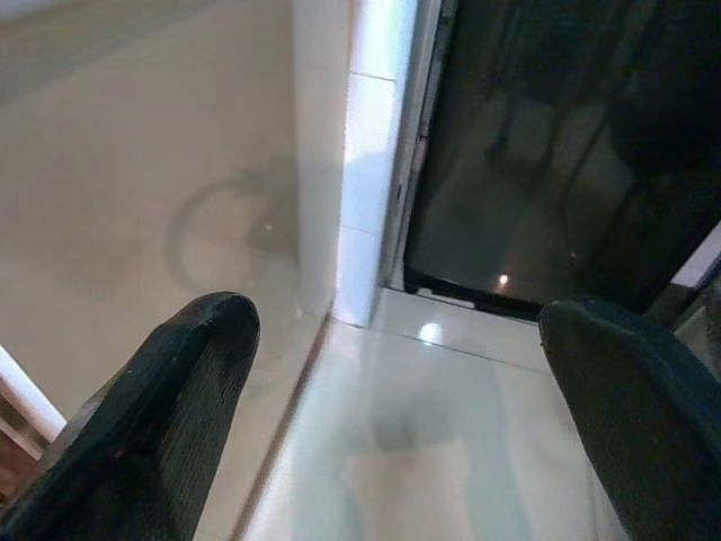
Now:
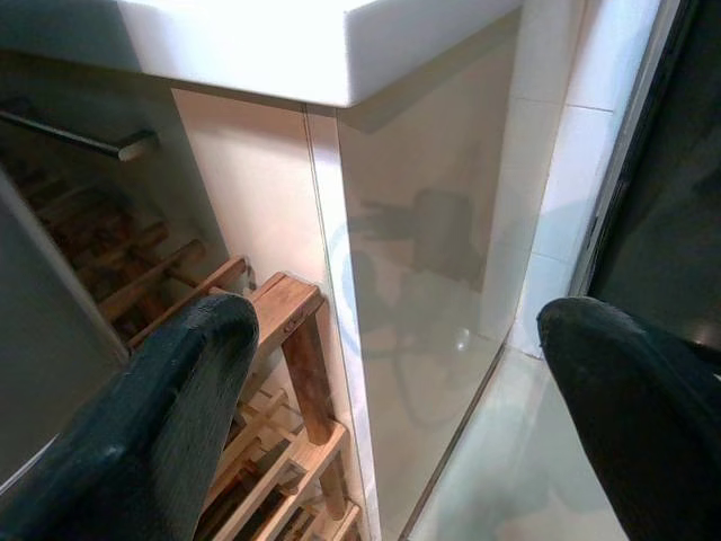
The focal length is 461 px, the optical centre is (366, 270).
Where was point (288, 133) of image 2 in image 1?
out of view
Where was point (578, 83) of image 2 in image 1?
[359, 49]
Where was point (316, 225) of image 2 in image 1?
out of view
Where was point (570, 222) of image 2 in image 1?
[372, 193]
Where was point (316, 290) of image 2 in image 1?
out of view
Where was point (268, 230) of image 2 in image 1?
out of view
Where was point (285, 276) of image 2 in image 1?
out of view
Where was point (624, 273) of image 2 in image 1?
[432, 235]
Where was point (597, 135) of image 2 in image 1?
[385, 105]
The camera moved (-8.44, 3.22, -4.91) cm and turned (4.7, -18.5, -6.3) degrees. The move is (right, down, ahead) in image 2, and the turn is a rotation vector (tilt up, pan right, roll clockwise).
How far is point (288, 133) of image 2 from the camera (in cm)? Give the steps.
In image 1: out of view, so can't triangulate
Depth by eye: about 24.5 cm
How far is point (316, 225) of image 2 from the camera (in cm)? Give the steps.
In image 1: out of view, so can't triangulate
Depth by eye: about 28.7 cm
